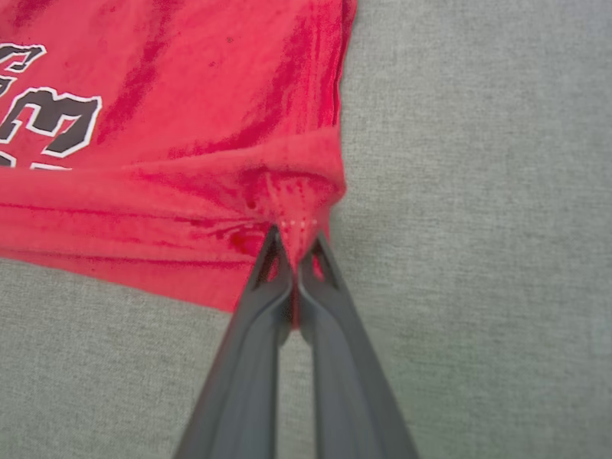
> please estimate depth for the surface at <484, 332>
0.154 m or so.
> how far the surface at <597, 273> from the surface at <320, 1>
Around 0.191 m, point to point.
> Taking 0.2 m as the threshold, is the surface at <597, 273> beyond it from the camera? Yes or no?
No.
> Would you say the surface at <320, 1> or the surface at <597, 297> is farther from the camera?
I'd go with the surface at <320, 1>.
> What is the true 3D distance from the surface at <166, 67> to the surface at <65, 103>?
It comes to 0.066 m.
> hey which is further back, the surface at <73, 383> or the surface at <65, 103>
The surface at <65, 103> is deeper.
> Along the viewing direction, how far away is the surface at <166, 67>?
Approximately 0.215 m.
